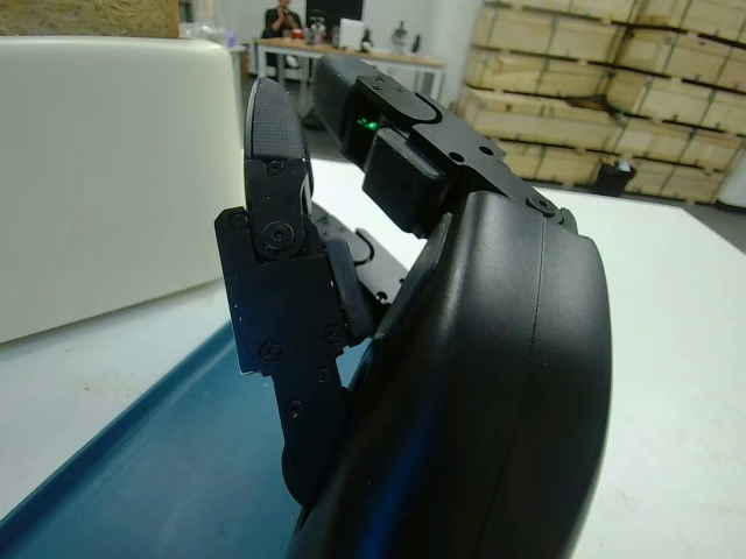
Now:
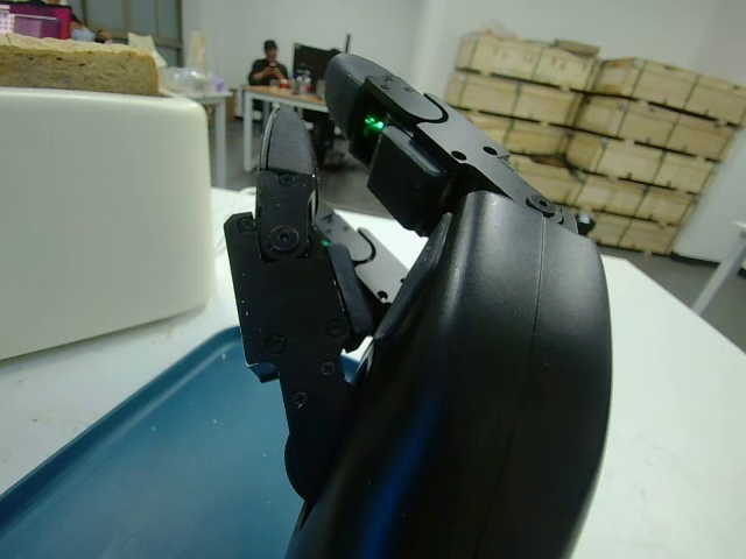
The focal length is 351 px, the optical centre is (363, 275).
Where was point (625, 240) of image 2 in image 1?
[667, 189]
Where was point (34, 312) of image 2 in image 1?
[74, 281]
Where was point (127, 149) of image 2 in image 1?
[152, 100]
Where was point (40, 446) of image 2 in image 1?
[94, 415]
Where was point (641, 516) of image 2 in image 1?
[714, 479]
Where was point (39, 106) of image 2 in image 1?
[55, 54]
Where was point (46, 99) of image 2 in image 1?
[61, 46]
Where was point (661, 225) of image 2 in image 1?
[707, 171]
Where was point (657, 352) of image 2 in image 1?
[722, 306]
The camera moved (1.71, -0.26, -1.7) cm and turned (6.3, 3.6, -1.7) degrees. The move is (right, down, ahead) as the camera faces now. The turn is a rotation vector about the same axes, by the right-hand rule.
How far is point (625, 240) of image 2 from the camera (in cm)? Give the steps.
Match in image 1: (667, 189)
Lens distortion: small
Corrected for the turn = (667, 189) rotated by (-6.3, -3.6, 1.7) degrees = (627, 240)
Shift in x = 627 − 625 = 2 px, too small to triangulate
Estimated depth ≈ 231.4 cm
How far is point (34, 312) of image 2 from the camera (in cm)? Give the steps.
Match in image 1: (74, 281)
Lens distortion: small
Corrected for the turn = (74, 281) rotated by (-6.3, -3.6, 1.7) degrees = (32, 312)
Shift in x = 32 − 34 = -2 px, too small to triangulate
Estimated depth ≈ 22.1 cm
